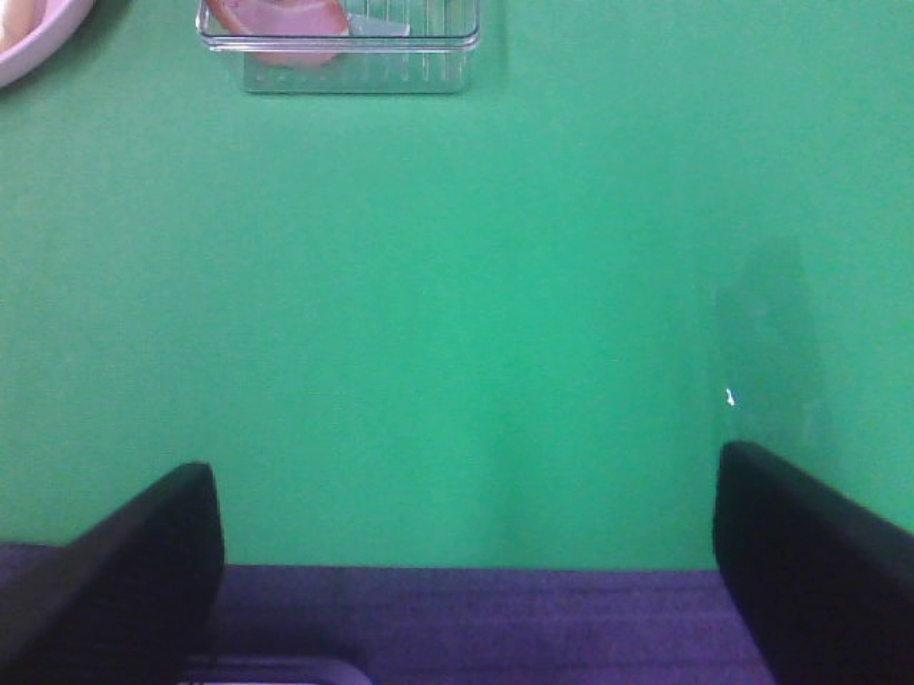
Horizontally speaking, is the plate @ 14,63 right of the tool tip? Return a boolean.
false

how far is the plate @ 14,63 off the gripper line vertically in the hand cam
A rough figure will do. Answer in a sentence.
In the eye-in-hand camera, the up/down gap between the gripper's aim and the plate @ 14,63 is 6 centimetres up.

how far is the plate @ 14,63 in front of gripper along the direction its pointing
A rough figure will do. Answer in a sentence.
The along-axis distance from the fingertips to the plate @ 14,63 works out to 28 centimetres.

